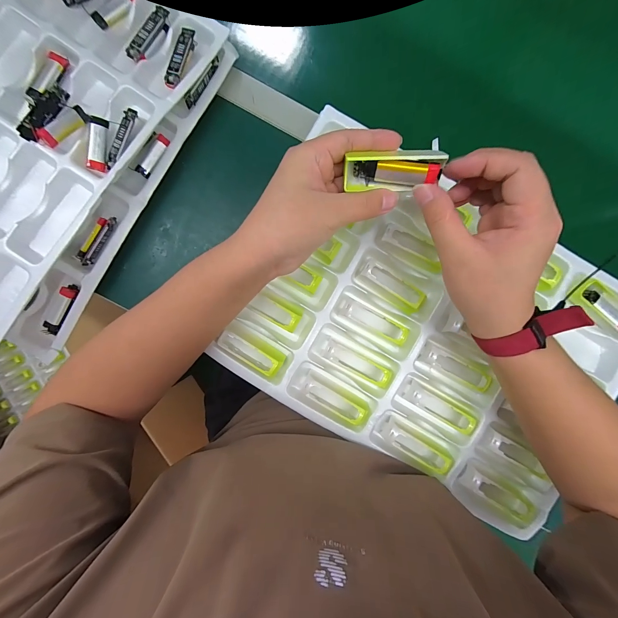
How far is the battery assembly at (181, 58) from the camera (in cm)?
32.2
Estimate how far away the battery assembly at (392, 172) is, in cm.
22.9
